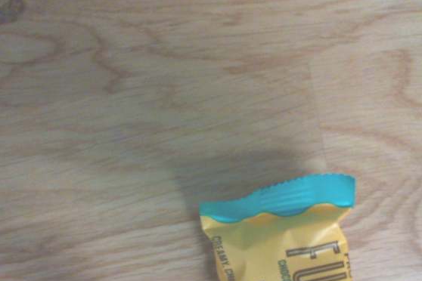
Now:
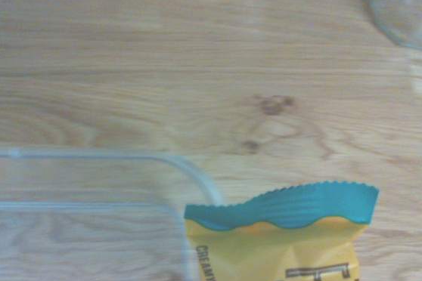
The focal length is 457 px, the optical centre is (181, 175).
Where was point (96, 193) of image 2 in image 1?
out of view
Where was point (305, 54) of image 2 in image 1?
out of view
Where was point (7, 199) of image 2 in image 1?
out of view
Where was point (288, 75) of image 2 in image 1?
out of view
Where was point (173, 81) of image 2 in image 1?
out of view
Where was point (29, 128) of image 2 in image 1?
out of view
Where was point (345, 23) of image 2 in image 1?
out of view
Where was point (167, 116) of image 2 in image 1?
out of view
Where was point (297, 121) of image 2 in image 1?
[49, 29]
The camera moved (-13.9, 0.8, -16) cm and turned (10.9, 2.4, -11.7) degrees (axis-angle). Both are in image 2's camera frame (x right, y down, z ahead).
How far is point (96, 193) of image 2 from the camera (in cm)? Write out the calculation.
Match in image 1: out of view, so can't triangulate
Estimated depth ≈ 32.4 cm
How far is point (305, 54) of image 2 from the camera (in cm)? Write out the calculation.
Match in image 1: out of view, so can't triangulate
Estimated depth ≈ 36.5 cm
